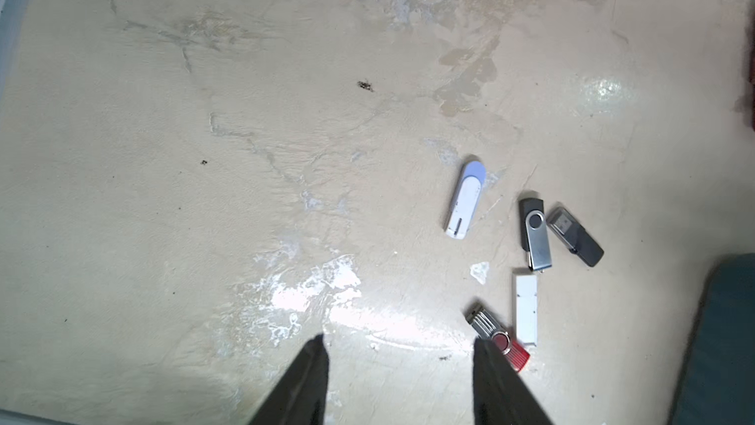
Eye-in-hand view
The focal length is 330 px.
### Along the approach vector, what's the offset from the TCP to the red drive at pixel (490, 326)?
12.4cm.

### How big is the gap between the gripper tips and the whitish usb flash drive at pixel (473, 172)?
18.5cm.

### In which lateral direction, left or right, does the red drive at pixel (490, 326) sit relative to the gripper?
Right.

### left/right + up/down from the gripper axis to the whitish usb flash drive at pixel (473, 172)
Right: 5.1cm, then down: 3.5cm.

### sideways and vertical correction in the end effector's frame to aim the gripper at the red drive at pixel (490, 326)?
Right: 6.5cm, then down: 13.9cm.

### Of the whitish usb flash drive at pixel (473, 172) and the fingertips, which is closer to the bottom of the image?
The fingertips.

